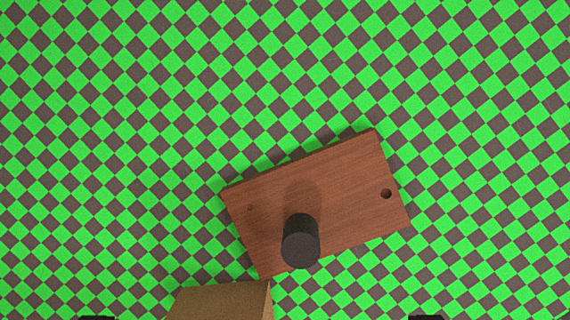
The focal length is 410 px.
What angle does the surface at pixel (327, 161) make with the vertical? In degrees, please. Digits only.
90
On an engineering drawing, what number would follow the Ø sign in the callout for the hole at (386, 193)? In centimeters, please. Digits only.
1.1
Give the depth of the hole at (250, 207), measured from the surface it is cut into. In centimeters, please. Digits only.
0.3
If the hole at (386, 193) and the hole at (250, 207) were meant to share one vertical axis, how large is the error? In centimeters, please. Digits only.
13.6
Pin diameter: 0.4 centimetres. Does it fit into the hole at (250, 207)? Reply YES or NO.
YES.
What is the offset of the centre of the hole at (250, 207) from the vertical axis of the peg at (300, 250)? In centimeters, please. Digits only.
5.6
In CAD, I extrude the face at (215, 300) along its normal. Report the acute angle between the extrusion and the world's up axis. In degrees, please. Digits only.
90
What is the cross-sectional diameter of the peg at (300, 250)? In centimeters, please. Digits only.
3.6
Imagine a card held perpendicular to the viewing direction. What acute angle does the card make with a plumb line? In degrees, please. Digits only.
78
